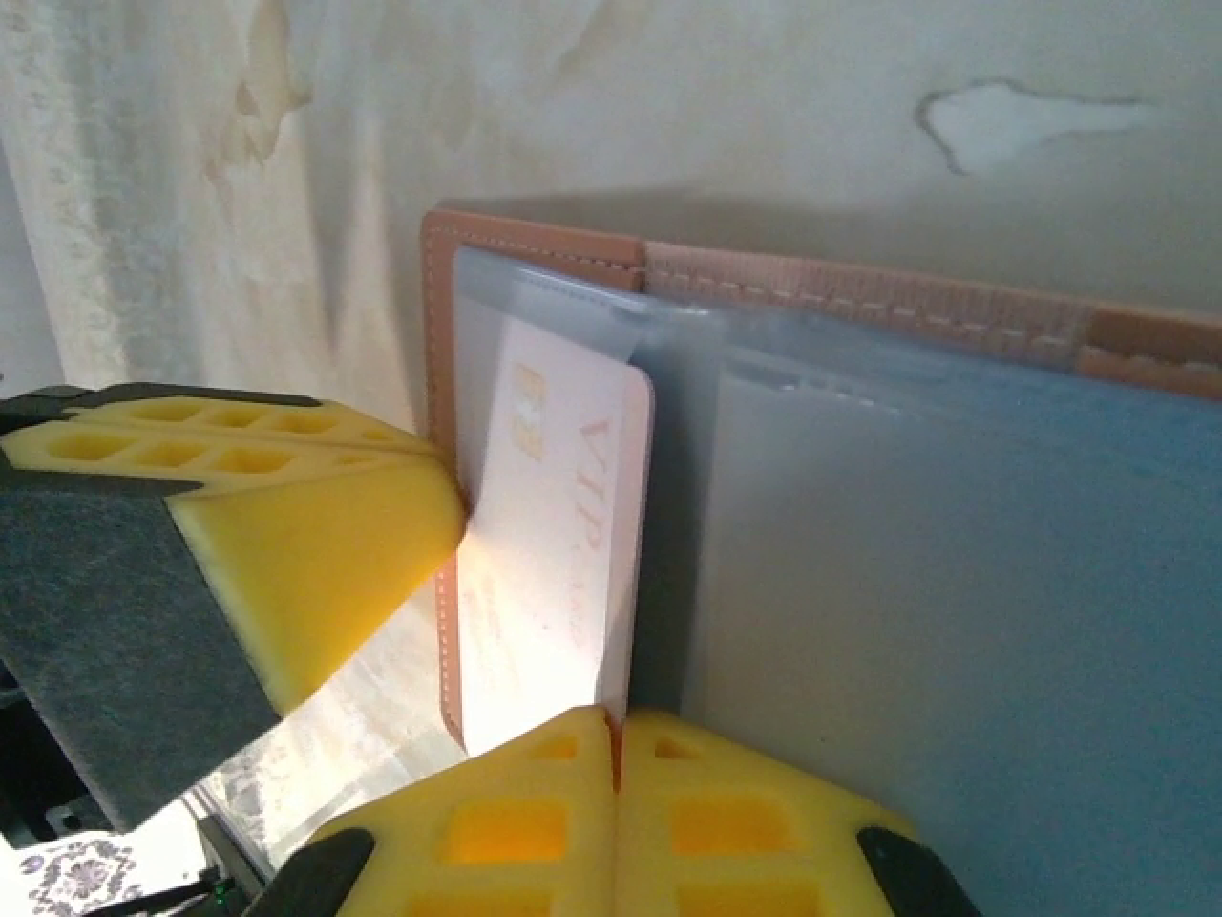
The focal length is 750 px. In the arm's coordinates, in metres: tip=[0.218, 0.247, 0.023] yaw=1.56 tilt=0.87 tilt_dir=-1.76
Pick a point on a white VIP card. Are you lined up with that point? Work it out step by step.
White VIP card: pixel (554, 554)
Where the gripper would land if lowered vertically: (695, 704)
Gap right in the picture ≈ -0.016 m
Gap up in the picture ≈ 0.020 m
Picture right, in the arm's axes = (cos(yaw), sin(yaw)) = (cos(1.56), sin(1.56)) = (0.011, 1.000)
Picture up, in the arm's axes = (-sin(yaw), cos(yaw)) = (-1.000, 0.011)
Move = gap right × picture right + gap up × picture up = -0.016 × (0.011, 1.000) + 0.020 × (-1.000, 0.011) = (-0.020, -0.016) m
Goal = tip + move = (0.218, 0.247) + (-0.020, -0.016) = (0.198, 0.231) m
Length of the move = √((-0.020)² + (-0.016)²) = 0.026 m
Lined up (within 0.02 m)? 0.026 ≥ 0.02, so no
